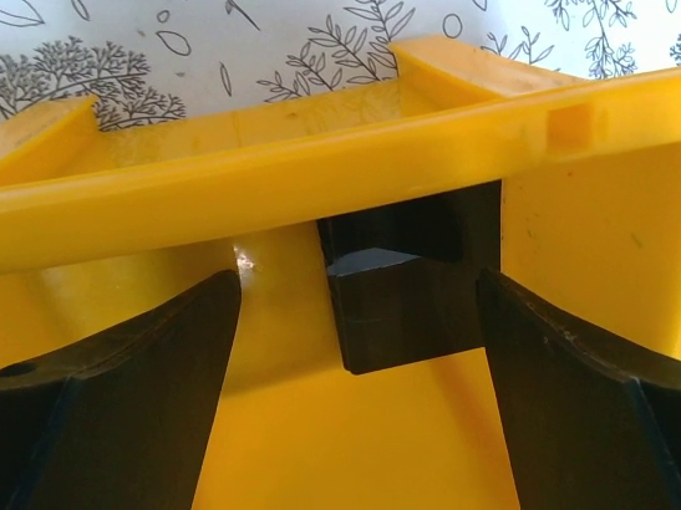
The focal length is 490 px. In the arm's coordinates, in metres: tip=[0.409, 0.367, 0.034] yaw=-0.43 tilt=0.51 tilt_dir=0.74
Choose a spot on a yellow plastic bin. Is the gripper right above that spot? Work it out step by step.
Yellow plastic bin: pixel (91, 224)
Where the gripper would land: (352, 270)
Gap right in the picture ≈ -0.048 m
Gap up in the picture ≈ 0.052 m
Picture right, in the arm's axes = (cos(yaw), sin(yaw)) = (cos(-0.43), sin(-0.43)) = (0.909, -0.417)
Picture up, in the arm's axes = (-sin(yaw), cos(yaw)) = (0.417, 0.909)
Move = gap right × picture right + gap up × picture up = -0.048 × (0.909, -0.417) + 0.052 × (0.417, 0.909) = (-0.022, 0.067) m
New position = tip + move = (0.409, 0.367) + (-0.022, 0.067) = (0.387, 0.434) m
Distance to move = √((-0.022)² + 0.067²) = 0.071 m
Lined up (within 0.02 m)? 0.071 ≥ 0.02, so no
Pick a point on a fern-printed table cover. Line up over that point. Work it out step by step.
Fern-printed table cover: pixel (174, 15)
Where the gripper would land: (352, 270)
Gap right in the picture ≈ -0.044 m
Gap up in the picture ≈ 0.075 m
Picture right, in the arm's axes = (cos(yaw), sin(yaw)) = (cos(-0.43), sin(-0.43)) = (0.909, -0.417)
Picture up, in the arm's axes = (-sin(yaw), cos(yaw)) = (0.417, 0.909)
Move = gap right × picture right + gap up × picture up = -0.044 × (0.909, -0.417) + 0.075 × (0.417, 0.909) = (-0.009, 0.087) m
New position = tip + move = (0.409, 0.367) + (-0.009, 0.087) = (0.400, 0.454) m
Distance to move = √((-0.009)² + 0.087²) = 0.087 m
Already lined up (within 0.02 m)? 0.087 ≥ 0.02, so no
